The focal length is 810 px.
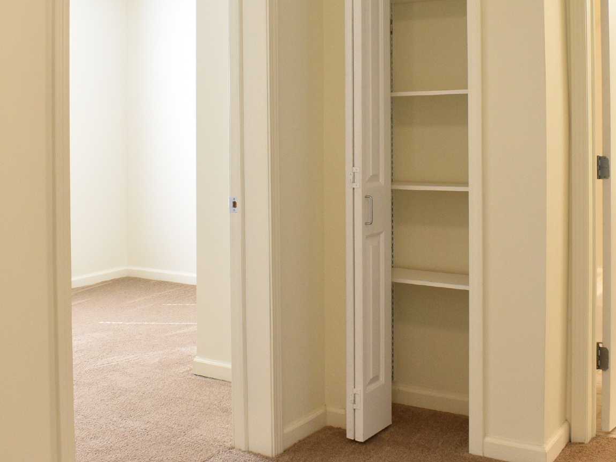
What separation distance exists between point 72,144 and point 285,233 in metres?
3.78

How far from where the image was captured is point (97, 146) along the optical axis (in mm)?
6832

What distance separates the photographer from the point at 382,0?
10.3 ft

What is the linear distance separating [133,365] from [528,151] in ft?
8.25

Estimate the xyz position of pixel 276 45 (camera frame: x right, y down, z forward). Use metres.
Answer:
(-0.12, -0.69, 3.04)

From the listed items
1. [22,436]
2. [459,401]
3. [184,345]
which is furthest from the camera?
[184,345]

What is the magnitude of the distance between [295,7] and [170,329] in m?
2.67

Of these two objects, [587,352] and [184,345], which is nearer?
[587,352]

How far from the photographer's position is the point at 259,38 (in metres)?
3.03

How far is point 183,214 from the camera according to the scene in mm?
6754

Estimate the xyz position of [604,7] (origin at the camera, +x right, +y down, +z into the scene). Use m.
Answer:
(1.16, -0.87, 3.11)

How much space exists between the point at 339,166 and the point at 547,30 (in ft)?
3.25

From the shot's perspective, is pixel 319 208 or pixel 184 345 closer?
pixel 319 208

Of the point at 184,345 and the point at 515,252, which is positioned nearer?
the point at 515,252

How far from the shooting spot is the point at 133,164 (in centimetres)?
707

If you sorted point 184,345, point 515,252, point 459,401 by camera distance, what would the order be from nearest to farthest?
point 515,252
point 459,401
point 184,345

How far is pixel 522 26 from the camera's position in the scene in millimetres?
2861

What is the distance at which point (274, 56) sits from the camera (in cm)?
304

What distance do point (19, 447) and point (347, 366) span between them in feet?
4.41

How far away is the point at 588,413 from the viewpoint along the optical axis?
3.12 meters

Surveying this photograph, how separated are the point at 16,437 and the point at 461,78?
2.24m

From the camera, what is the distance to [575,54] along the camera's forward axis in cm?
303

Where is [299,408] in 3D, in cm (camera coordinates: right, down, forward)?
(-3, 71, 326)
